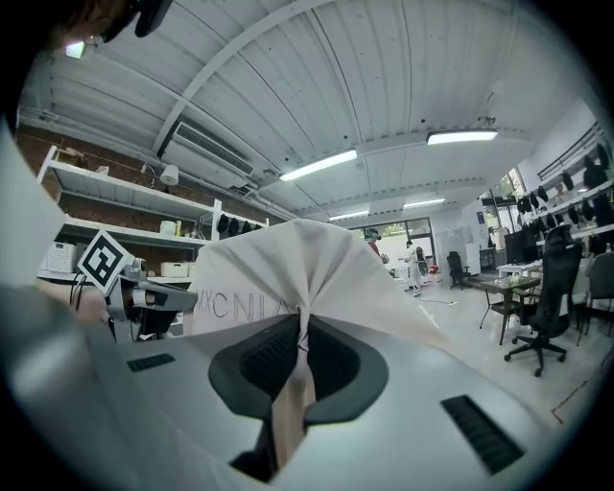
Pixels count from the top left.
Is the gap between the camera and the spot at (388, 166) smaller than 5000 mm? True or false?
true

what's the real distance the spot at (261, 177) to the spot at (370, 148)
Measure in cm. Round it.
212 cm

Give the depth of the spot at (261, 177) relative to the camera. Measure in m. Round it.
2.79 m

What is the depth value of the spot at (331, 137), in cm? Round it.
187 cm

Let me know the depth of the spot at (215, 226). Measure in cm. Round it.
164 cm

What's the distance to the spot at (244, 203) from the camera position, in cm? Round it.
301 cm

